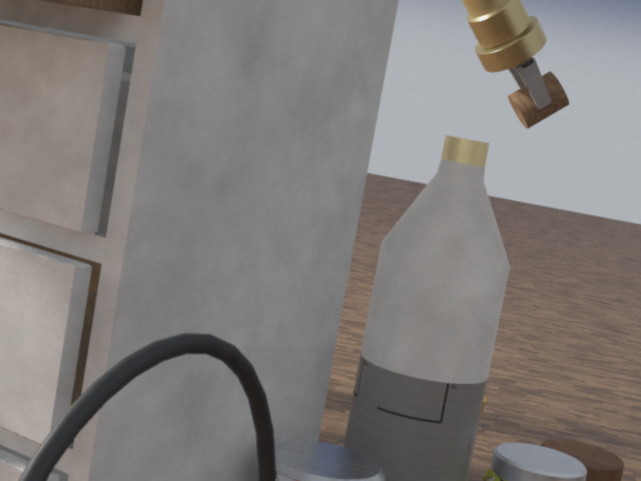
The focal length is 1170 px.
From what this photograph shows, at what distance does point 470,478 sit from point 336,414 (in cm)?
18.7

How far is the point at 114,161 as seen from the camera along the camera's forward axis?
0.591 meters

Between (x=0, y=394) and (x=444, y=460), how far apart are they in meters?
0.299

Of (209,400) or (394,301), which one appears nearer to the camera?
(209,400)

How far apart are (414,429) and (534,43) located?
0.743m

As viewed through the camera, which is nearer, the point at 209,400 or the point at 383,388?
the point at 209,400

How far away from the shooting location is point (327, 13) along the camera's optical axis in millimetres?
684

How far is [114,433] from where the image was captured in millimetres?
604

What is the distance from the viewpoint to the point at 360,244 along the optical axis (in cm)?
264.7

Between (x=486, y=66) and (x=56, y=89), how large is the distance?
0.899 metres

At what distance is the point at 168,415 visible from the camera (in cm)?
63.9

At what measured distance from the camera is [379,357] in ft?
2.520

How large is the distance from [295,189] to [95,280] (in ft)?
0.807

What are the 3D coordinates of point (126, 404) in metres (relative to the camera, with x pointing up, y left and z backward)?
(-0.085, 0.100, -0.607)

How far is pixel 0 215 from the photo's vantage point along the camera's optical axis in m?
0.625

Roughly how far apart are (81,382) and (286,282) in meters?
0.154

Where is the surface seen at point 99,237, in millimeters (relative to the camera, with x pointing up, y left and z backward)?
(1, 111, -588)

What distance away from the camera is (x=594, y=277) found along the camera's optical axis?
9.252ft

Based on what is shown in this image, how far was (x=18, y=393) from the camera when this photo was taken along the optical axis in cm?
60.3

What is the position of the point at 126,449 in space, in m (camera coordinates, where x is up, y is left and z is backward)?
(-0.109, 0.102, -0.615)
